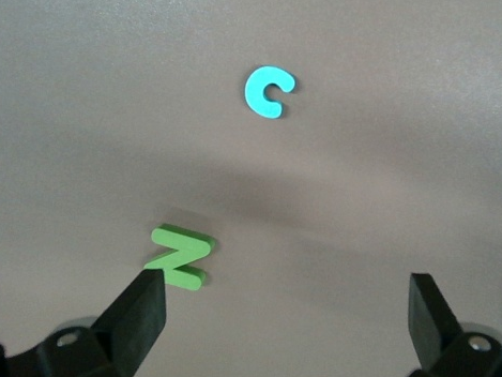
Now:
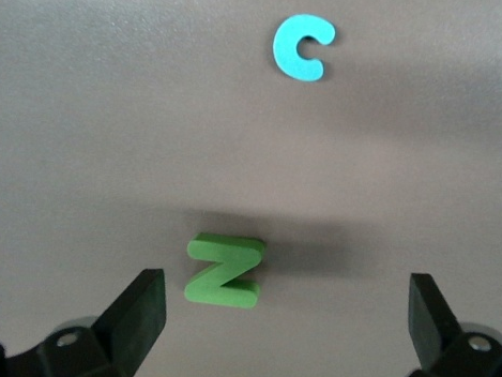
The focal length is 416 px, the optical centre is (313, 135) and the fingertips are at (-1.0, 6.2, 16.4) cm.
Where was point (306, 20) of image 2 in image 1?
[273, 71]
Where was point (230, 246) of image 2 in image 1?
[187, 237]
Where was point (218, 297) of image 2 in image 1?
[171, 278]
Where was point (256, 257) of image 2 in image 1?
[206, 249]
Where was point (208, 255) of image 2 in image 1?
[167, 242]
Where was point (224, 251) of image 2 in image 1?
[181, 240]
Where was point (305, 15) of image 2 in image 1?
[273, 67]
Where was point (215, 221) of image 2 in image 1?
[178, 215]
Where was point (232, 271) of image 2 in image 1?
[185, 258]
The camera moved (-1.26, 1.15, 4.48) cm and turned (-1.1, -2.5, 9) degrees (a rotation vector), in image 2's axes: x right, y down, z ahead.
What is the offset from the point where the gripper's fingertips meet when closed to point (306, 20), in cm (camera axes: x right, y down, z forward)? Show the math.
Match in image 1: (273, 71)
Lens distortion: small
Corrected for the turn = (273, 71) rotated by (1.1, 2.5, -9) degrees = (281, 69)
Shift in y = 69 − 20 = 49 px
Pixels from centre = 69 − 135 = -66 px
Depth = (focal length × move down − pixels from centre × move ahead) ÷ shift = (416 × 1.15 − (-66) × 4.48) ÷ 49 = (478.4 − (-295.68)) ÷ 49 = 774.08 ÷ 49 = 15.8 cm
Right of the camera = (x − centre x) × depth ÷ focal length = (306 − 313) × 15.8 ÷ 416 = -0.3 cm
Down from the camera = (y − centre y) × depth ÷ focal length = (20 − 135) × 15.8 ÷ 416 = -4.4 cm
From the fingertips = (right, down, depth) − fingertips = (-0.3, -4.4, 15.8) − (-1.0, 6.2, 16.4) = (0.7, -10.6, -0.6) cm
Between the fingers? no
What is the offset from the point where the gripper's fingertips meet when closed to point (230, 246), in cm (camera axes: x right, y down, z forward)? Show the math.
Match in image 1: (187, 237)
Lens distortion: small
Corrected for the turn = (187, 237) rotated by (1.1, 2.5, -9) degrees = (224, 244)
Shift in x = 224 − 230 = -6 px, too small to triangulate
Depth ≈ 17.6 cm
Right of the camera = (x − centre x) × depth ÷ focal length = (230 − 313) × 17.6 ÷ 416 = -3.5 cm
Down from the camera = (y − centre y) × depth ÷ focal length = (246 − 135) × 17.6 ÷ 416 = 4.7 cm
From the fingertips = (right, down, depth) − fingertips = (-3.5, 4.7, 17.6) − (-1.0, 6.2, 16.4) = (-2.5, -1.5, 1.2) cm
Between the fingers? maybe
